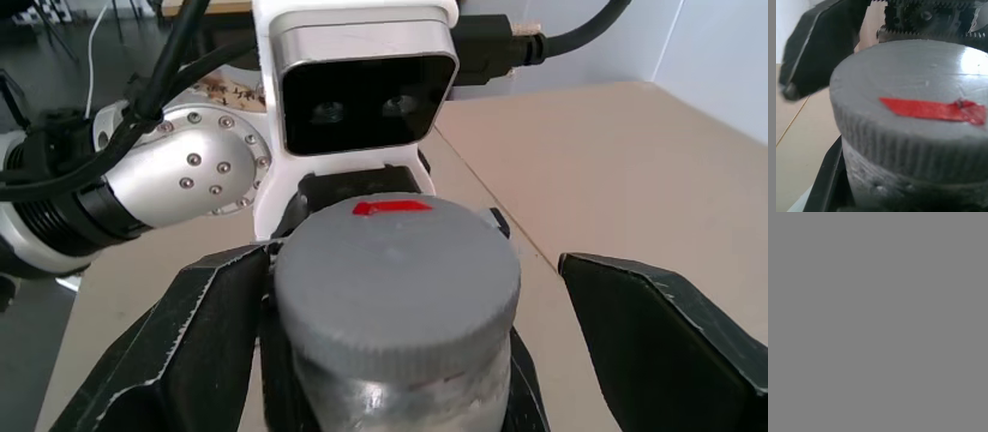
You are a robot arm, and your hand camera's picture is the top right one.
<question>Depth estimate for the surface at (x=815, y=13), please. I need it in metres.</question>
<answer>It's 0.063 m away.</answer>
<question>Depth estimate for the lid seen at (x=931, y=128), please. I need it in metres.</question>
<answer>It's 0.046 m away.</answer>
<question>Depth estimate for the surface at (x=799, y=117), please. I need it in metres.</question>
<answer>It's 0.414 m away.</answer>
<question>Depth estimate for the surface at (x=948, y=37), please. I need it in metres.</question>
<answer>It's 0.085 m away.</answer>
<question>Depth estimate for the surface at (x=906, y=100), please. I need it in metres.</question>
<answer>It's 0.052 m away.</answer>
